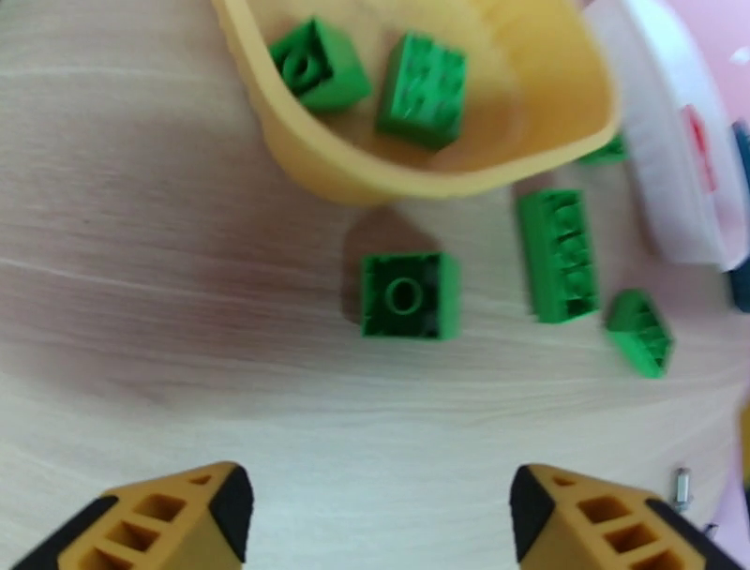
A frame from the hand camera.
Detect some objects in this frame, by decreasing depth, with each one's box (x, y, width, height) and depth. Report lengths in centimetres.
1. green toy brick: [607, 289, 66, 90]; 19.9 cm
2. green toy brick: [578, 133, 51, 32]; 19.5 cm
3. green toy brick: [517, 190, 82, 133]; 17.4 cm
4. yellow plastic bin: [213, 0, 407, 205]; 17.2 cm
5. green toy brick: [376, 32, 90, 118]; 14.5 cm
6. green toy brick: [362, 252, 98, 88]; 14.5 cm
7. green toy brick: [270, 18, 102, 94]; 12.5 cm

